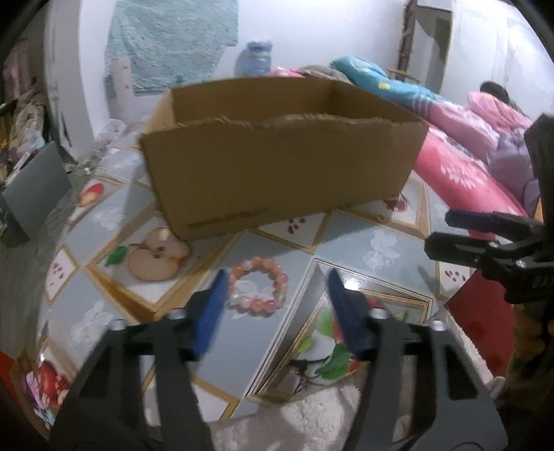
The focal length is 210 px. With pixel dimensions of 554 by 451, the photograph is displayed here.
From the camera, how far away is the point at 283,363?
0.418 ft

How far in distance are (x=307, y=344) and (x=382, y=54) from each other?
3297mm

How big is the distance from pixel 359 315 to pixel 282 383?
92 millimetres

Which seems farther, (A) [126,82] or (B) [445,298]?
(A) [126,82]

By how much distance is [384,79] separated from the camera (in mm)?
662

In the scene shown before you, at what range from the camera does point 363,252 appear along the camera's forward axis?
0.661 ft

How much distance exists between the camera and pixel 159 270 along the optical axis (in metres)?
0.17

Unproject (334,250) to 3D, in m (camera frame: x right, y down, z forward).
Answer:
(0.054, 0.029, 0.202)

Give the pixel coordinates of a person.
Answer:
(492, 90)

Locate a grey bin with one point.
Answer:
[31, 187]

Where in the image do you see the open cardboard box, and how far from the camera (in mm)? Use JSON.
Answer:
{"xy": [277, 167], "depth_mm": 170}

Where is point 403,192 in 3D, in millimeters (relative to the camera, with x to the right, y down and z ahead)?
(187, -42, 279)

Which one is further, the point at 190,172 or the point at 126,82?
the point at 126,82

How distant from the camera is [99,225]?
19.8 cm

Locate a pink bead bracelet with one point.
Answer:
(258, 286)

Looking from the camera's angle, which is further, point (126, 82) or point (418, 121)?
point (126, 82)

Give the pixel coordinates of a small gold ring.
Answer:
(380, 218)

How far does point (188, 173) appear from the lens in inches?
5.76

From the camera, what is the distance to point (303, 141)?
160 millimetres

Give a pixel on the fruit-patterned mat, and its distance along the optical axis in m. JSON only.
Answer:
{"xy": [364, 250], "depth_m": 0.203}

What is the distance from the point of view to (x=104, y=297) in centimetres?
14.0

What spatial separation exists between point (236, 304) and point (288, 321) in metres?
0.04

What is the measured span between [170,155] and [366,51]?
302.3 centimetres
